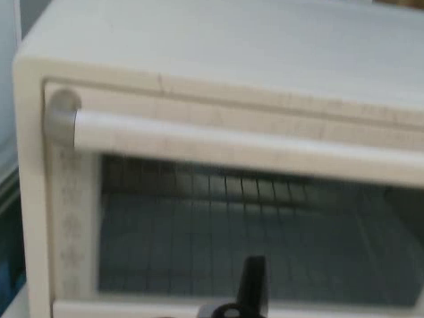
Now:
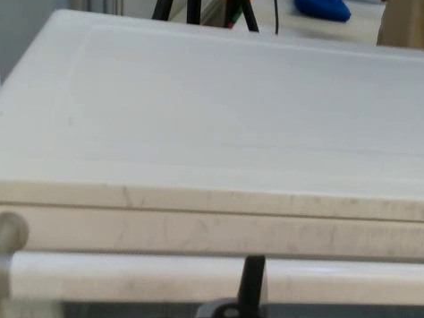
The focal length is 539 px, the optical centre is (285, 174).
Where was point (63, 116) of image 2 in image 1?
[105, 26]
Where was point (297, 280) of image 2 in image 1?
[292, 153]
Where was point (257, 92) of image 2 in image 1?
[262, 27]
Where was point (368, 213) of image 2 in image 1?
[350, 114]
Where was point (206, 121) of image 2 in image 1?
[220, 41]
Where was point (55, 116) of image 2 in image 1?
[99, 26]
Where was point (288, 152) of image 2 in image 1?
[288, 67]
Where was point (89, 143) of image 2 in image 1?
[128, 45]
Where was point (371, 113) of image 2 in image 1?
[358, 50]
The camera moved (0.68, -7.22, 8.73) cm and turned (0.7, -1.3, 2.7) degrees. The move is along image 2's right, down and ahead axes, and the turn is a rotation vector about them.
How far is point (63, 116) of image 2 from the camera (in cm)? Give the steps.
Same point in image 1: (105, 26)
Lens distortion: small
Corrected for the turn = (105, 26) rotated by (-0.7, 1.3, -2.7) degrees = (113, 42)
Parallax in y = 42 - 116 = -74 px
Pixels from centre = 42 - 174 = -132 px
Depth = (focal length * move down - pixels from centre * move ahead) / parallax = (539 * (-7.22) - (-132) * 8.73) / (-74) = (-3891.58 - (-1152.36)) / (-74) = -2739.22 / (-74) = 37.0 cm
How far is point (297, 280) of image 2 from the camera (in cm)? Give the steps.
Same point in image 1: (292, 153)
Lens distortion: small
Corrected for the turn = (292, 153) rotated by (-0.7, 1.3, -2.7) degrees = (303, 159)
Parallax in y = 159 - 280 = -121 px
Pixels from centre = 159 - 174 = -15 px
Depth = (focal length * move down - pixels from centre * move ahead) / parallax = (539 * (-7.22) - (-15) * 8.73) / (-121) = (-3891.58 - (-130.95)) / (-121) = -3760.63 / (-121) = 31.1 cm
